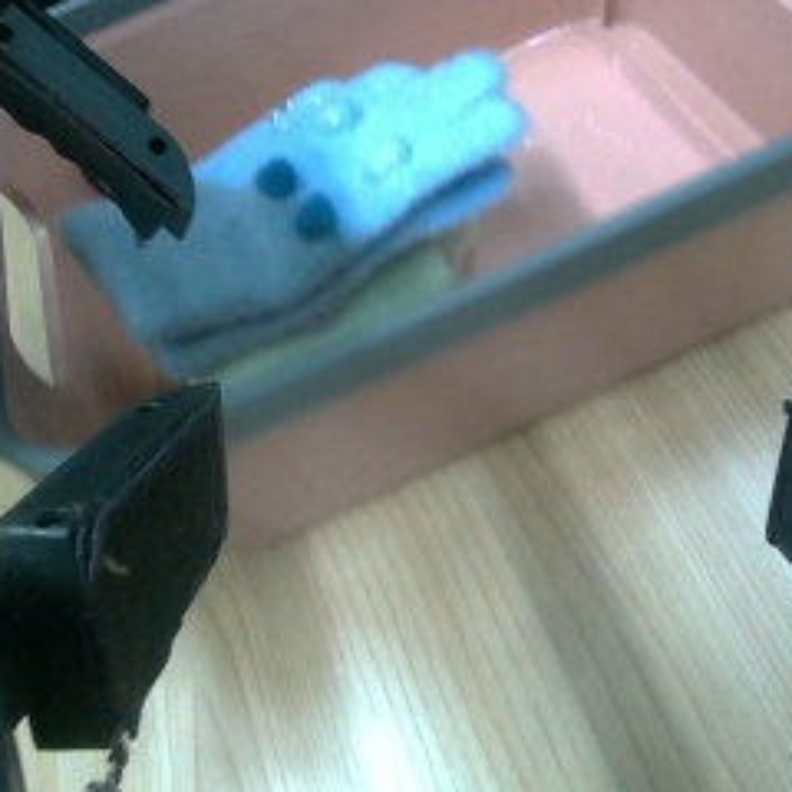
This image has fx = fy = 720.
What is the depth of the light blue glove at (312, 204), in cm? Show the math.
Physical size: about 11.9 cm
Endpoints: (116, 307), (511, 101)
Apparent size = sqrt((511 - 116)^2 + (307 - 101)^2) = 445 px
Distance from the camera = focal length * physical size / apparent size = 720 * 11.9 / 445 = 19.3 cm
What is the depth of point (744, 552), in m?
0.200
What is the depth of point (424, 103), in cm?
20.6
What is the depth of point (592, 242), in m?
0.156
